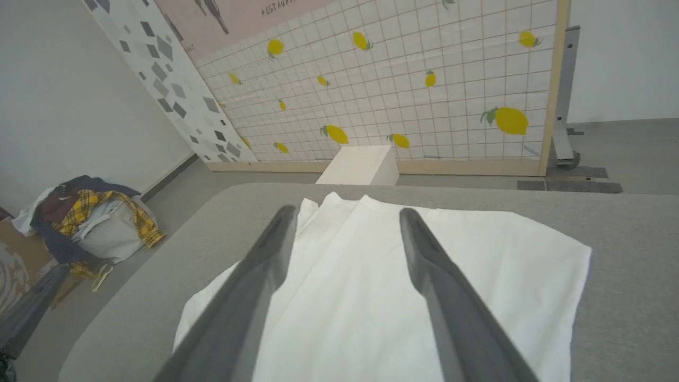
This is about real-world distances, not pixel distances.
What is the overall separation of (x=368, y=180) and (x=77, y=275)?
1587 millimetres

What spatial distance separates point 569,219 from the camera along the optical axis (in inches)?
11.12

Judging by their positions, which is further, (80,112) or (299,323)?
(80,112)

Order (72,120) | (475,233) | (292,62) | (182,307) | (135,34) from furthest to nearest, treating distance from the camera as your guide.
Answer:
(72,120)
(135,34)
(292,62)
(182,307)
(475,233)

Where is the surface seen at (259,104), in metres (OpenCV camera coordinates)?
(-0.335, -0.357, 1.091)

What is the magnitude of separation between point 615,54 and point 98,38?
219.8cm

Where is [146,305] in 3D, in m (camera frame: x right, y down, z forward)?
(-0.321, 0.193, 0.423)

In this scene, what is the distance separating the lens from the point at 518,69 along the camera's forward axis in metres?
0.606

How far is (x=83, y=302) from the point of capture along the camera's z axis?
3.894 feet

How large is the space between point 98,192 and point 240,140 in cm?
73.4

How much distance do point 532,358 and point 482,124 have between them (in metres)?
0.671

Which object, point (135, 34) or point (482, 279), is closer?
point (482, 279)

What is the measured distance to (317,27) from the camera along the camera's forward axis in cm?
75.9

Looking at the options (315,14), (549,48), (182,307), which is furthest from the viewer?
(315,14)

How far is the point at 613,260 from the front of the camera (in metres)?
0.234

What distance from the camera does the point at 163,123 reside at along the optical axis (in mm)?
1675

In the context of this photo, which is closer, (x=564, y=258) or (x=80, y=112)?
(x=564, y=258)

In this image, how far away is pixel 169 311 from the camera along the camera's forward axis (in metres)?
0.391

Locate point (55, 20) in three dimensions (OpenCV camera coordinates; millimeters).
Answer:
(-1423, -853, 1205)

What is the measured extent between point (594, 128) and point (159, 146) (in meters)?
2.167

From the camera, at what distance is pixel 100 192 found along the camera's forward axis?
4.100 ft

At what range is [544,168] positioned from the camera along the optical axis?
0.733 meters

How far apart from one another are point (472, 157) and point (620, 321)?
68.1cm
